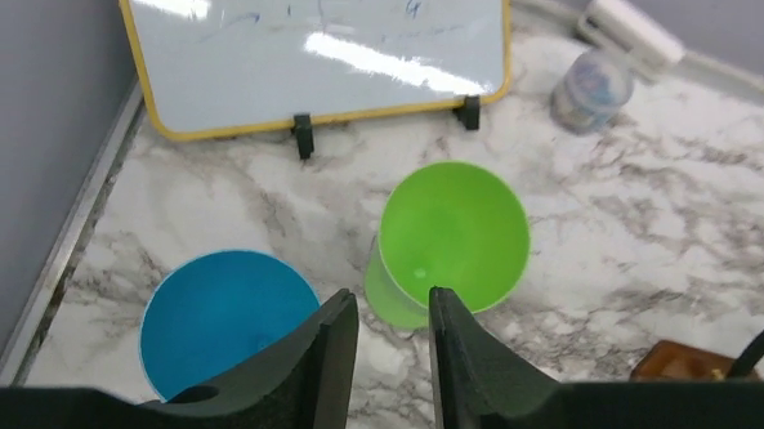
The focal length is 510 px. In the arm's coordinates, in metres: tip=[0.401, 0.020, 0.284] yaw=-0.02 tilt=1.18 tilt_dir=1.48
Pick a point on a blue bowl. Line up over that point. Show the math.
Blue bowl: at (229, 303)
Where the gripper would land: (346, 358)
Gap right in the image ≈ -0.074 m
Gap up in the image ≈ 0.025 m
Image right, in the arm's axes = (cos(yaw), sin(yaw)) = (cos(-0.02), sin(-0.02)) = (1.000, -0.020)
Image up, in the arm's axes = (-sin(yaw), cos(yaw)) = (0.020, 1.000)
Move = gap right × image right + gap up × image up = -0.074 × (1.000, -0.020) + 0.025 × (0.020, 1.000) = (-0.073, 0.026) m
New position = tip + move = (0.401, 0.020) + (-0.073, 0.026) = (0.328, 0.046) m
Distance to move = √((-0.073)² + 0.026²) = 0.077 m
Lined up already (within 0.02 m)? 0.077 ≥ 0.02, so no
